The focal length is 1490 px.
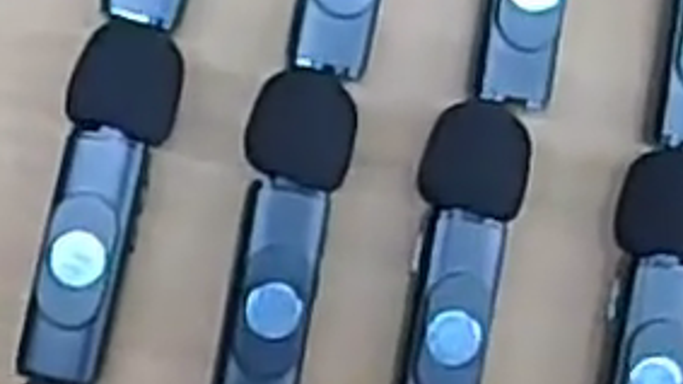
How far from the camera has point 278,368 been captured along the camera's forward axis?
0.27m

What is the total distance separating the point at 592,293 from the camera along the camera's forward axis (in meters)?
0.29

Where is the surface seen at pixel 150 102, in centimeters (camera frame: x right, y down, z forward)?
(-3.5, -1.6, 27.0)

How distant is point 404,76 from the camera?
0.953 ft

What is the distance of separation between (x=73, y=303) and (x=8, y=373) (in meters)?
0.02

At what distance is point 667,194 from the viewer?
0.29 metres

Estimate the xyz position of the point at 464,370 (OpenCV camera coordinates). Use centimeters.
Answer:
(2.2, 3.2, 27.4)

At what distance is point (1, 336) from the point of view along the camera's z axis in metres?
0.27

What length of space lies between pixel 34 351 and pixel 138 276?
0.083 ft

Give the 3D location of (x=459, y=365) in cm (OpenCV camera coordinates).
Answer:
(2.1, 3.2, 27.4)

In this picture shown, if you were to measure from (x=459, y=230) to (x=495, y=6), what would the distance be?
43mm

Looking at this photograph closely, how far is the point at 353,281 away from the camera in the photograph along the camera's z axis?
0.945ft

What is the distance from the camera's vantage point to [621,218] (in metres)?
0.29

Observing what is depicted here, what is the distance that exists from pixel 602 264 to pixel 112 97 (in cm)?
10.0

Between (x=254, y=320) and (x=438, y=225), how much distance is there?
0.127 feet

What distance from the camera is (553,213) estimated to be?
0.965 ft

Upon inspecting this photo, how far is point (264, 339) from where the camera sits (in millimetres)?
268

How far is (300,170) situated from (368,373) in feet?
0.14
